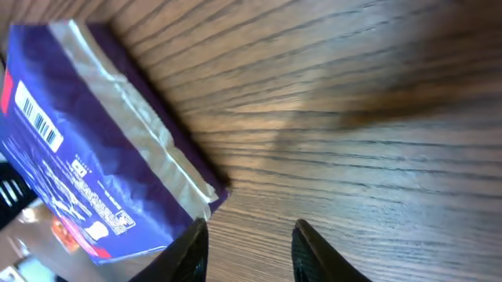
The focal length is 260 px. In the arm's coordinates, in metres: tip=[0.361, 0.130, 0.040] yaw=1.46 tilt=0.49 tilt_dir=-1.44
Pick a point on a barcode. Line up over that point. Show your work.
Barcode: at (39, 120)
Going straight down, the gripper lands at: (291, 165)
Gap right in the picture ≈ -0.133 m
Gap up in the picture ≈ 0.015 m
Picture right, in the arm's axes = (cos(yaw), sin(yaw)) = (cos(1.46), sin(1.46)) = (0.111, 0.994)
Picture up, in the arm's axes = (-sin(yaw), cos(yaw)) = (-0.994, 0.111)
Move = gap right × picture right + gap up × picture up = -0.133 × (0.111, 0.994) + 0.015 × (-0.994, 0.111) = (-0.030, -0.131) m
Goal = tip + move = (0.361, 0.130) + (-0.030, -0.131) = (0.331, -0.001) m
Distance to move = √((-0.030)² + (-0.131)²) = 0.134 m
Lined up already (within 0.02 m)? 0.134 ≥ 0.02, so no
